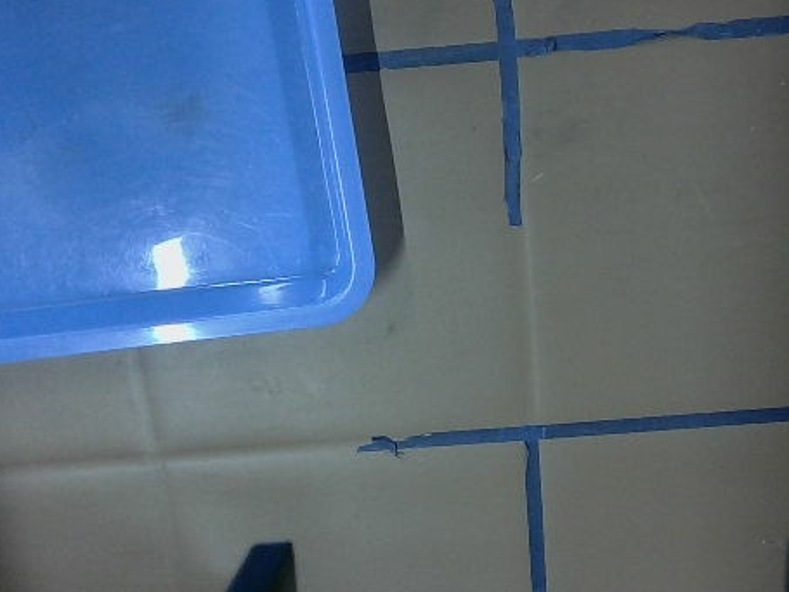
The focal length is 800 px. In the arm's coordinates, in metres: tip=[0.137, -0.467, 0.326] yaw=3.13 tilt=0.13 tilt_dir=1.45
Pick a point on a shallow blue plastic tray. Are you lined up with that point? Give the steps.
Shallow blue plastic tray: at (139, 177)
Going straight down, the gripper lands at: (506, 240)
Gap right in the image ≈ -0.214 m
Gap up in the image ≈ 0.042 m
Image right, in the arm's axes = (cos(yaw), sin(yaw)) = (cos(3.13), sin(3.13)) = (-1.000, 0.012)
Image up, in the arm's axes = (-sin(yaw), cos(yaw)) = (-0.012, -1.000)
Move = gap right × image right + gap up × image up = -0.214 × (-1.000, 0.012) + 0.042 × (-0.012, -1.000) = (0.213, -0.045) m
Target = tip + move = (0.137, -0.467) + (0.213, -0.045) = (0.350, -0.512) m
Distance to move = √(0.213² + (-0.045)²) = 0.218 m
Lined up (within 0.02 m)? 0.218 ≥ 0.02, so no
